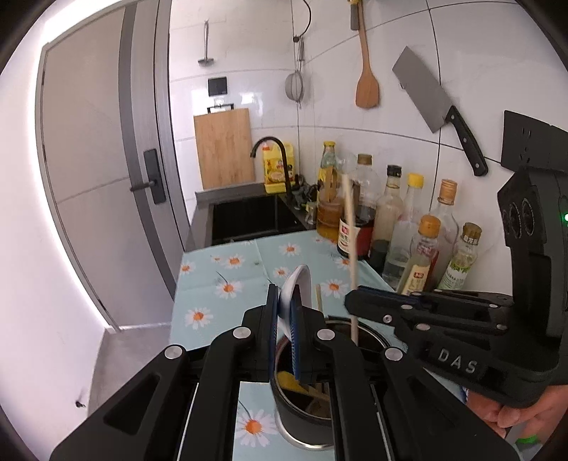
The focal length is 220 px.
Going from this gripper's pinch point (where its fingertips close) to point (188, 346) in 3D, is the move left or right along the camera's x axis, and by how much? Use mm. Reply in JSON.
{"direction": "left", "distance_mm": 174}

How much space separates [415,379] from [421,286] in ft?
1.117

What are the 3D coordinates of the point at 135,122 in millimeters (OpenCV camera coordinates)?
(-718, -548, 760)

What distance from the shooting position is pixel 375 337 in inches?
6.85

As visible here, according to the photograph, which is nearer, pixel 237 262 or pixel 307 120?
pixel 237 262

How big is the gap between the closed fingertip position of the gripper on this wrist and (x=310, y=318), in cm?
3.9

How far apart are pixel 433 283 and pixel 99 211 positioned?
1.441 m

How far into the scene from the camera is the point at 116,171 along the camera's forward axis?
837mm

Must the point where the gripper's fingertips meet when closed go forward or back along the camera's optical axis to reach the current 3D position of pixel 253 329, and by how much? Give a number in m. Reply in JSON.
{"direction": "back", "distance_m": 0.046}

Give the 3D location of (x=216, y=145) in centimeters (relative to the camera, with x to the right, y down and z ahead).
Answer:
(-31.8, -42.0, 91.1)

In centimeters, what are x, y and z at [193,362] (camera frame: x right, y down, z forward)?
(-3.5, 4.8, 6.8)

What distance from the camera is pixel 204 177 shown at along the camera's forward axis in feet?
3.167

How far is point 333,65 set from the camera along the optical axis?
1.803 ft

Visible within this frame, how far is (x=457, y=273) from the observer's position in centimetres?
27.4

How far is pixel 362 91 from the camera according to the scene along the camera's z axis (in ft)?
1.500

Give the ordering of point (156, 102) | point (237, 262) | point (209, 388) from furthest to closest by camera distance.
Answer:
point (156, 102) > point (237, 262) > point (209, 388)

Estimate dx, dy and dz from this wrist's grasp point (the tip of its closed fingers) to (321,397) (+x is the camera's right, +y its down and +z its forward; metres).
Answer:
(0.037, 0.125, 0.043)

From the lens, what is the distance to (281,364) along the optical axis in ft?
0.529

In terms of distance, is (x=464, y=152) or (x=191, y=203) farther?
(x=191, y=203)

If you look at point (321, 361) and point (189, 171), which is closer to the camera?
point (321, 361)

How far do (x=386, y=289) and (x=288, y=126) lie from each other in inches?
34.59

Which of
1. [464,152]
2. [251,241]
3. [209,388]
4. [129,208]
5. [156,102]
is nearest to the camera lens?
[209,388]

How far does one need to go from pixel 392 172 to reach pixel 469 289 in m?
0.279

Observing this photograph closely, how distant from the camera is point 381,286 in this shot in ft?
1.476

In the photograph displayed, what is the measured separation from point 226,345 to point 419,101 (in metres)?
0.480

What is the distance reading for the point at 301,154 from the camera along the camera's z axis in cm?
102.7

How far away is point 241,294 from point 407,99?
1.831ft
